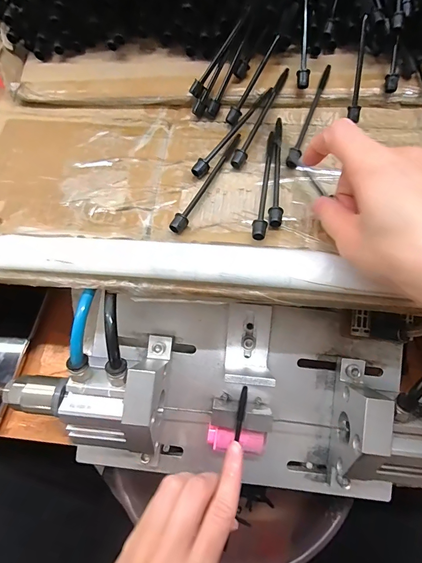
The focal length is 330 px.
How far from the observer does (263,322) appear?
0.292 metres

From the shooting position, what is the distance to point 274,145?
0.263 m

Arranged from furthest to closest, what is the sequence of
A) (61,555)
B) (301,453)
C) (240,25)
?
(61,555) > (301,453) > (240,25)

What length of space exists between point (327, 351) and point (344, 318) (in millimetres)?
33

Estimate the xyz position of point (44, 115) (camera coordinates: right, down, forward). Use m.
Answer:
(-0.148, -0.148, 0.305)

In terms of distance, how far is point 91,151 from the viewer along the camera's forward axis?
279 millimetres

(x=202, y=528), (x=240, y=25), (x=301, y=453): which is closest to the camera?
(x=202, y=528)

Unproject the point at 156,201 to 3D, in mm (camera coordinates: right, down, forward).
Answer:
(-41, -61, 258)

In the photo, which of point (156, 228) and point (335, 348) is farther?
point (335, 348)

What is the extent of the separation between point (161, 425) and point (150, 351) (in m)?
0.068

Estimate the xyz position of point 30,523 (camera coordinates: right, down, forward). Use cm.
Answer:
(-21.7, 29.2, 40.5)

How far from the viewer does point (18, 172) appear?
0.278 metres

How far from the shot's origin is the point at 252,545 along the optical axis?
0.456 m

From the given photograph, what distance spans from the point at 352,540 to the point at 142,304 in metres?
0.396

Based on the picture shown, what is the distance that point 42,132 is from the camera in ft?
0.973

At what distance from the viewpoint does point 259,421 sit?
260 mm

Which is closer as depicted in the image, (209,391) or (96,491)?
(209,391)

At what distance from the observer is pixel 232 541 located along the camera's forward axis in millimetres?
461

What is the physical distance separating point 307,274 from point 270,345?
0.337 feet

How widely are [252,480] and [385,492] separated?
11.5 cm

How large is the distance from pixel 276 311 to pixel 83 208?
0.594 ft

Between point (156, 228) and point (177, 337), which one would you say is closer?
point (156, 228)

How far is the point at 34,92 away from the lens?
300mm
